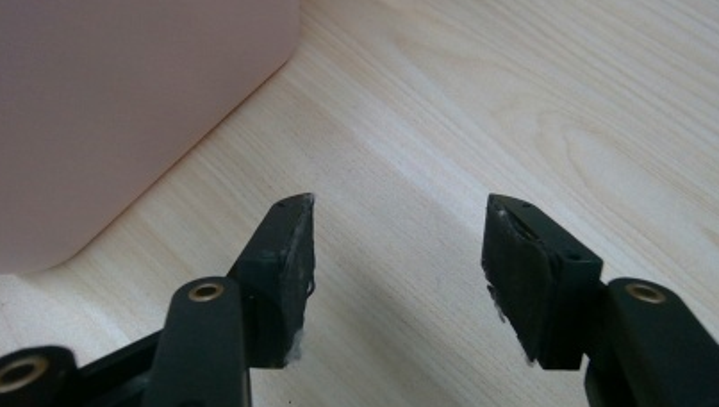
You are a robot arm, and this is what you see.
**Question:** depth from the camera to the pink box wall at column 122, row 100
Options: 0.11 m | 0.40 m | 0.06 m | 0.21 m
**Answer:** 0.11 m

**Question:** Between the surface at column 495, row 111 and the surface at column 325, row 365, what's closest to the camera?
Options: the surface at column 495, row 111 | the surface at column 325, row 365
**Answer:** the surface at column 325, row 365

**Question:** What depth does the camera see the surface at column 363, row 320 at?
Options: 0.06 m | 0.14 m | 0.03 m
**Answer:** 0.14 m

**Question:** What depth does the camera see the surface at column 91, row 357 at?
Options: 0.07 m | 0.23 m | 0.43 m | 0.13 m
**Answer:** 0.13 m

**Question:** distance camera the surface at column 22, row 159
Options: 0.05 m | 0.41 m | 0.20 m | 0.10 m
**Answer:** 0.10 m

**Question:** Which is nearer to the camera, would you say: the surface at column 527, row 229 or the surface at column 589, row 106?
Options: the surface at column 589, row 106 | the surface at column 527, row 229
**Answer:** the surface at column 527, row 229

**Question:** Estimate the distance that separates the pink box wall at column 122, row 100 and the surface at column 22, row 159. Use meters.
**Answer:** 0.03 m.

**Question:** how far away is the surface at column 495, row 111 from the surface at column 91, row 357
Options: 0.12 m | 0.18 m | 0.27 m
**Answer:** 0.18 m

